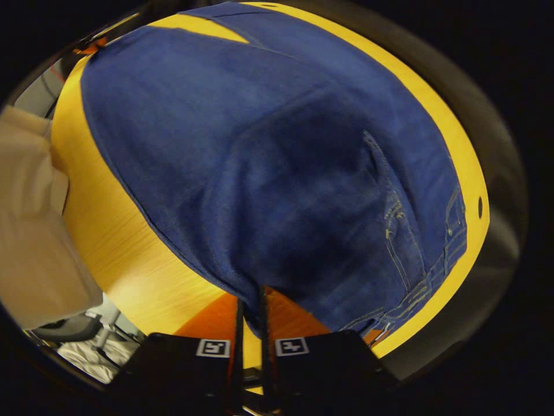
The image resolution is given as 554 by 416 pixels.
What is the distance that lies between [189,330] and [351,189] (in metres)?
0.149

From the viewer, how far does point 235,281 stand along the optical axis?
11.6cm

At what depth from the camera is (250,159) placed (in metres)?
0.121

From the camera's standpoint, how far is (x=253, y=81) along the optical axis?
0.397ft

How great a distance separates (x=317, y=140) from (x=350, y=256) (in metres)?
0.104

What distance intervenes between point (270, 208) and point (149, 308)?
5.97 inches

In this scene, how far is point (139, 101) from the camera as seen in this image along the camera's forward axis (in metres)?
0.104

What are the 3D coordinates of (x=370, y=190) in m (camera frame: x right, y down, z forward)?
(0.076, -0.016, 0.136)

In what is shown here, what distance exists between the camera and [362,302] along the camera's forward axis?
137 millimetres

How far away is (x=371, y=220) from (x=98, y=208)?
0.779 feet

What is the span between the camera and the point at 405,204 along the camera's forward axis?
14.4 centimetres

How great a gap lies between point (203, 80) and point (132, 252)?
180 mm

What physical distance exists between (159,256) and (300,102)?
179 mm

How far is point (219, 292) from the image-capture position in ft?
0.414

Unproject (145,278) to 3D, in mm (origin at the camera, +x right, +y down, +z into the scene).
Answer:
(-108, 68, 115)

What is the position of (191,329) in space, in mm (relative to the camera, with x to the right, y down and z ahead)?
(-41, 71, 67)

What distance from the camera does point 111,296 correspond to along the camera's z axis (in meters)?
0.106

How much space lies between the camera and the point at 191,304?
0.400 feet
